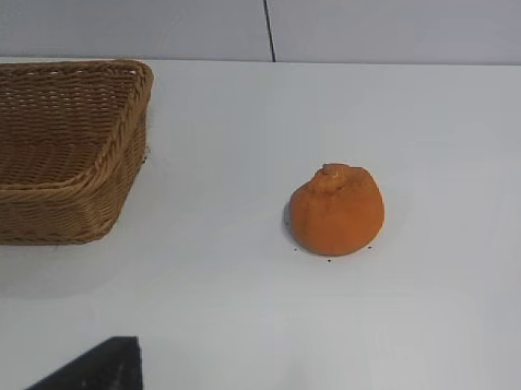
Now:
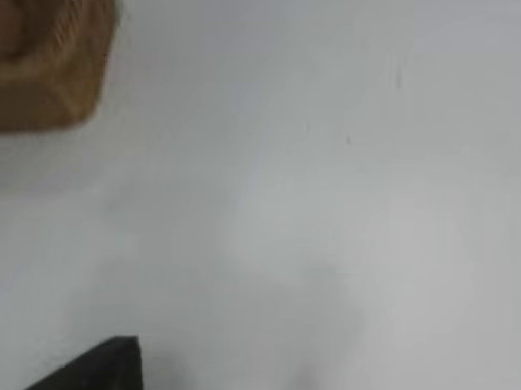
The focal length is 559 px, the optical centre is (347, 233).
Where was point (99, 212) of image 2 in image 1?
[102, 318]
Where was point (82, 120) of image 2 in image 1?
[98, 237]
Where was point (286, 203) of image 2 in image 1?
[274, 319]
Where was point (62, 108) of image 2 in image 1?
[85, 225]
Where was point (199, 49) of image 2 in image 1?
[211, 188]
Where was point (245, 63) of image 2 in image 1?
[249, 201]
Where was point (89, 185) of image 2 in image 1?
[96, 293]
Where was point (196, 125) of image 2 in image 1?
[200, 248]
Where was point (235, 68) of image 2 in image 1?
[240, 204]
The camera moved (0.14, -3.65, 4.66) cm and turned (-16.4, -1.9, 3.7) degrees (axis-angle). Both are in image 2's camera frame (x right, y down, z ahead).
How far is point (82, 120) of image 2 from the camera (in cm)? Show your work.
Same point in image 1: (98, 237)
Lens distortion: small
Without the rotation = (98, 237) rotated by (16.4, 1.9, -3.7) degrees = (107, 90)
Disparity in y = 90 - 120 = -30 px
Pixels from centre = 90 - 233 = -143 px
Depth = (focal length * move down - pixels from centre * move ahead) / disparity = (559 * (-3.65) - (-143) * 4.66) / (-30) = (-2040.35 - (-666.38)) / (-30) = -1373.97 / (-30) = 45.8 cm
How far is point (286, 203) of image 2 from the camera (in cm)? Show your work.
Same point in image 1: (274, 319)
Lens distortion: small
Without the rotation = (274, 319) rotated by (16.4, 1.9, -3.7) degrees = (294, 162)
Disparity in y = 162 - 203 = -41 px
Pixels from centre = 162 - 233 = -71 px
Depth = (focal length * move down - pixels from centre * move ahead) / disparity = (559 * (-3.65) - (-71) * 4.66) / (-41) = (-2040.35 - (-330.86)) / (-41) = -1709.49 / (-41) = 41.7 cm
